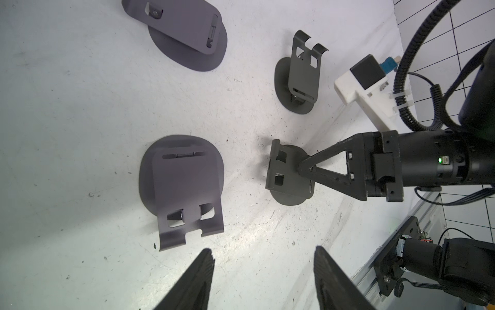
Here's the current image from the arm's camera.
Along where the gripper points, the separation between its tips and the dark grey metal phone stand at (x=296, y=75) is 20.6 cm.
Measured left/right from the fingertips, the dark grey metal phone stand at (x=296, y=75) sits 5.7 cm right.
In this camera frame, the fingers aim at the dark grey metal phone stand at (x=296, y=75) once they move up.
